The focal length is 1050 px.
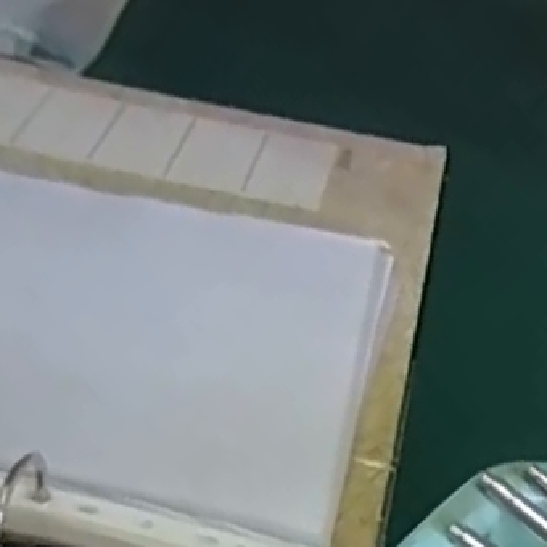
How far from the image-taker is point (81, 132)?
64.7 cm

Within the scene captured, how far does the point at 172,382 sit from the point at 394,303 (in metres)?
0.124

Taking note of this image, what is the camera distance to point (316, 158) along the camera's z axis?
2.154ft

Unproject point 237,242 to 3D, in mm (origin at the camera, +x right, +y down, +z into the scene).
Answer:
(-19, -16, 571)

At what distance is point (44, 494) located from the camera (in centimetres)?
40.3

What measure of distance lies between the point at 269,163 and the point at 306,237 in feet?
0.285

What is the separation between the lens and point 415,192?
0.638m

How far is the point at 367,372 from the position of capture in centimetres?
50.9

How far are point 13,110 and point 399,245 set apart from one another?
0.790 ft

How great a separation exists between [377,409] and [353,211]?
0.158 m

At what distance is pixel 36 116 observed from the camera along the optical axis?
645mm

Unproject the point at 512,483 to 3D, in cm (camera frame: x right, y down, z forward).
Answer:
(8.9, 7.8, 38.1)

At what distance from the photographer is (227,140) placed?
2.146 ft

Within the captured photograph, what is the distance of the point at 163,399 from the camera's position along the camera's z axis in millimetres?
543

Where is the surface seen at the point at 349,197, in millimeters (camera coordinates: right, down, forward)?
(46, -45, 631)

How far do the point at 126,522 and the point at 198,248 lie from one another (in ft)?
0.649

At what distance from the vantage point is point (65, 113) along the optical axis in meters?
0.660
